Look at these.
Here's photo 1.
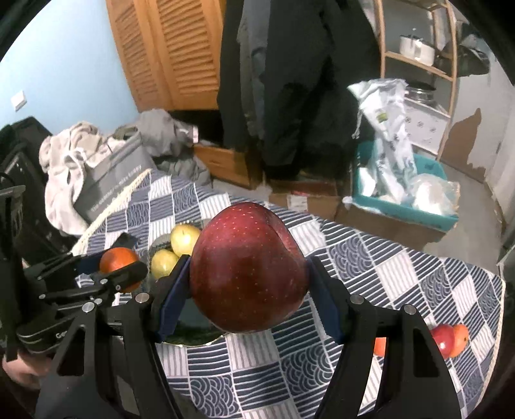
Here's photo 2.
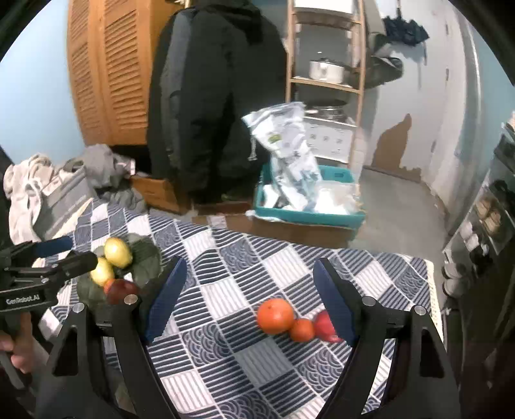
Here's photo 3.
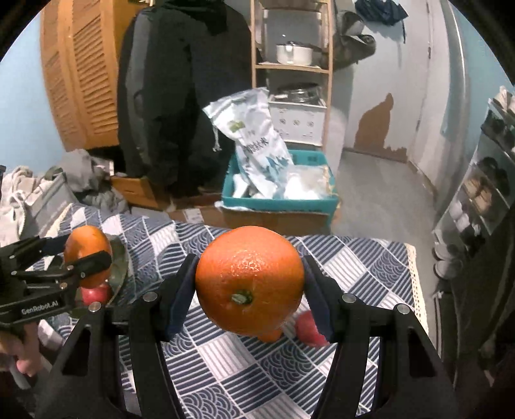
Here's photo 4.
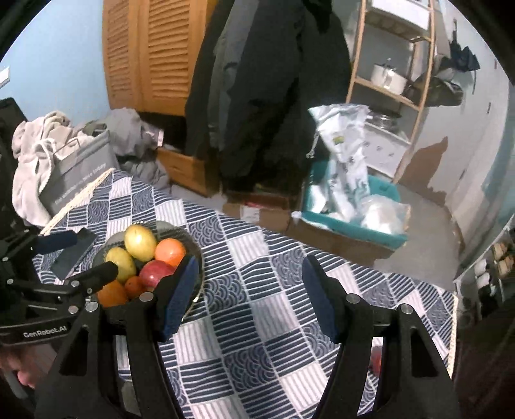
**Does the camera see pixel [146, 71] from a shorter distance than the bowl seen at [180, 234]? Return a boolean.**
False

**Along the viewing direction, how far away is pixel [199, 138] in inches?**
26.1

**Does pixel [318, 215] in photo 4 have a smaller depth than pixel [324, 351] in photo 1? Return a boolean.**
False

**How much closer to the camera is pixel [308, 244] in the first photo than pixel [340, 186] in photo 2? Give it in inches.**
8.9

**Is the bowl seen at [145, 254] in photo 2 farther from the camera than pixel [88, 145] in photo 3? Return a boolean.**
False

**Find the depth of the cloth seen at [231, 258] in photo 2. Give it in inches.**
16.8

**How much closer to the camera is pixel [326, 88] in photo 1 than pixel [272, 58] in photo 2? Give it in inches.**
7.2

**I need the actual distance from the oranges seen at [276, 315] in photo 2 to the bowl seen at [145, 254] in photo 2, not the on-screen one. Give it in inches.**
13.6

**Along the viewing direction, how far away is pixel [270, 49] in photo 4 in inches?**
16.1

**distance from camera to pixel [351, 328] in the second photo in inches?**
2.4

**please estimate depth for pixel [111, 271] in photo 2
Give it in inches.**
14.4

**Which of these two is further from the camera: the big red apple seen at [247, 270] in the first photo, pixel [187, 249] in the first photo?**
pixel [187, 249] in the first photo

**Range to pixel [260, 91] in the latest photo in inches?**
18.4

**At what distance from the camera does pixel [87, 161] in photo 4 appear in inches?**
18.8

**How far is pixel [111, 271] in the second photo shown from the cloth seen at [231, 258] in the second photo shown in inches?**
11.5

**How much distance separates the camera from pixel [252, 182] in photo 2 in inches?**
31.3

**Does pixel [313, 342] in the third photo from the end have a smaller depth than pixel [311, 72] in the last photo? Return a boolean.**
True

